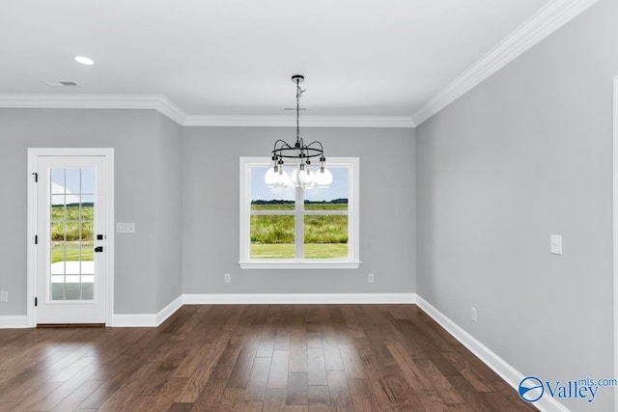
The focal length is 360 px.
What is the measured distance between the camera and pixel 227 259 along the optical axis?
5258mm

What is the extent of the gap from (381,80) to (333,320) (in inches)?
112

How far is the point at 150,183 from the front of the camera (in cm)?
434

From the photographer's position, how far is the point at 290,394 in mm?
2730

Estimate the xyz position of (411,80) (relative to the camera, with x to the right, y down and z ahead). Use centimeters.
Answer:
(106, -130, 378)

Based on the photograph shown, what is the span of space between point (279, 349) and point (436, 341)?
5.41 ft

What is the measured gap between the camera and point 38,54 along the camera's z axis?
312 cm

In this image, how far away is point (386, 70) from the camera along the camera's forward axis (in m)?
3.49

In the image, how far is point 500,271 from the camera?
10.1 feet

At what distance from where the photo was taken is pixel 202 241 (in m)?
5.24

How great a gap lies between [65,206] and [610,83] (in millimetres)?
5124

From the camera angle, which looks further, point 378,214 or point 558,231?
point 378,214

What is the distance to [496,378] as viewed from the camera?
117 inches

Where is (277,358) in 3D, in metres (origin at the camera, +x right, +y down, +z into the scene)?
(-0.29, 1.41, 3.38)

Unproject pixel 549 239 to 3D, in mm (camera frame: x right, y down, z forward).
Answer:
(1618, 227, 2451)

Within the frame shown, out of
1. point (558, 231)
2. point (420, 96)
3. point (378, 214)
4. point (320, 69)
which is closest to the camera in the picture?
point (558, 231)

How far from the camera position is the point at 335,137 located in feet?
17.4

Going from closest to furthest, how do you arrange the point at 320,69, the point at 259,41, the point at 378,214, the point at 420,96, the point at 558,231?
the point at 558,231 < the point at 259,41 < the point at 320,69 < the point at 420,96 < the point at 378,214

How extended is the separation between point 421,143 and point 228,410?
405cm

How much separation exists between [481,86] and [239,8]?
7.48 feet

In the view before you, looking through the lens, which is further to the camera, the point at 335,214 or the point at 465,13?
the point at 335,214

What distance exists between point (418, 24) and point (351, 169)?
2.88m

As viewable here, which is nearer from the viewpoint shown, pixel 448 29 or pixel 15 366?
pixel 448 29
